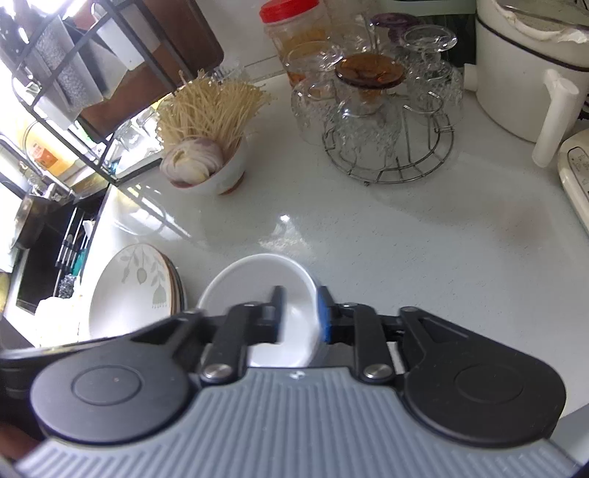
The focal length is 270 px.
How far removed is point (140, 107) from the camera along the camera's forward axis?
0.435 m

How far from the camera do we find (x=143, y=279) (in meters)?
0.314

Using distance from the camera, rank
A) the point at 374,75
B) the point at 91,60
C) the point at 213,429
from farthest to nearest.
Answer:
1. the point at 91,60
2. the point at 374,75
3. the point at 213,429

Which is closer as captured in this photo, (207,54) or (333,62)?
(333,62)

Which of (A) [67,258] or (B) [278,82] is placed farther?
(A) [67,258]

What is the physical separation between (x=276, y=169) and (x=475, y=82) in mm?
304

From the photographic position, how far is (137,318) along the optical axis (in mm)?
298

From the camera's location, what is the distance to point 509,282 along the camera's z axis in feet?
0.643

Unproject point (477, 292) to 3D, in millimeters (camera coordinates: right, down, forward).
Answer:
(164, 61, 206)

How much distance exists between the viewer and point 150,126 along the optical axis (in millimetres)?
464

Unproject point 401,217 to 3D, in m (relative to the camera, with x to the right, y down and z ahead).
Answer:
(0.106, -0.010, 0.267)

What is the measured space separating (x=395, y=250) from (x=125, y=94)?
20.82 inches

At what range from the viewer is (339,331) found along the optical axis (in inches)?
3.67

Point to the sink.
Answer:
(44, 250)

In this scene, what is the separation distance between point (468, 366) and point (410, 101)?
24.0cm

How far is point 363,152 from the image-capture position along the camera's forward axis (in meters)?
0.307

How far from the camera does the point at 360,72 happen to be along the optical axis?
0.631ft

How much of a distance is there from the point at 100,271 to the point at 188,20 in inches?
18.27
